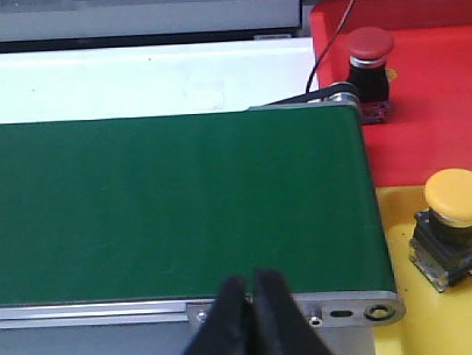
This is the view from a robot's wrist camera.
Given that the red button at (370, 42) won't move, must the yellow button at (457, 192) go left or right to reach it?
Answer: Left
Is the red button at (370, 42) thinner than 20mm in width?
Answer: No
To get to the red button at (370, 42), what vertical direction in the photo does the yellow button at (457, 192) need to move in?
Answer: Up
